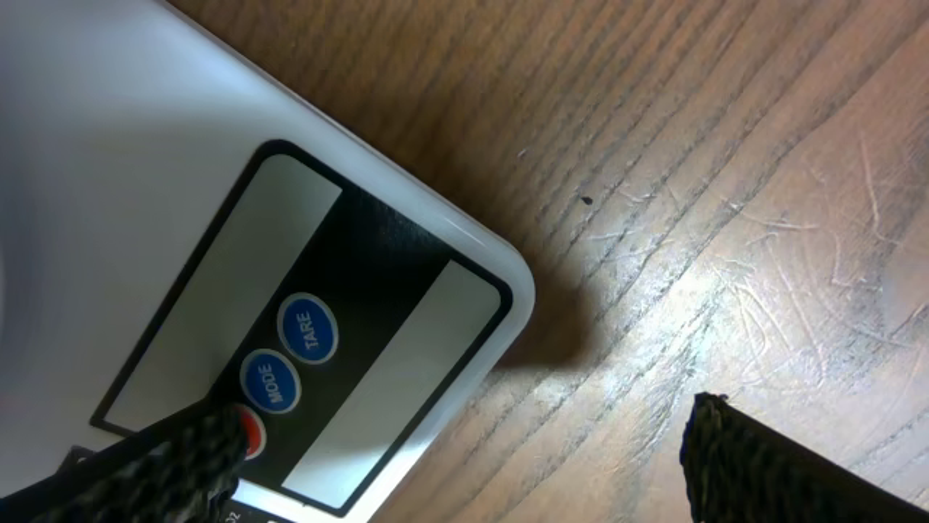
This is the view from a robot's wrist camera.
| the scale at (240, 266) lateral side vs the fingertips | Left. |
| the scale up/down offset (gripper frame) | Up: 3.5 cm. |
